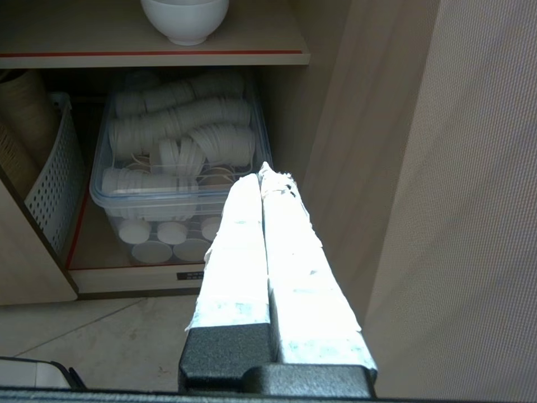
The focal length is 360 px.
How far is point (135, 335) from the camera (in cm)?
74.0
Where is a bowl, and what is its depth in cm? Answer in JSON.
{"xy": [185, 18], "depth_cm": 43.9}
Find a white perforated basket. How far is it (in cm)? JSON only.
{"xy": [56, 192], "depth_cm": 70.2}
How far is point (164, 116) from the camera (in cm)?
71.6
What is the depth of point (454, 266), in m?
0.25
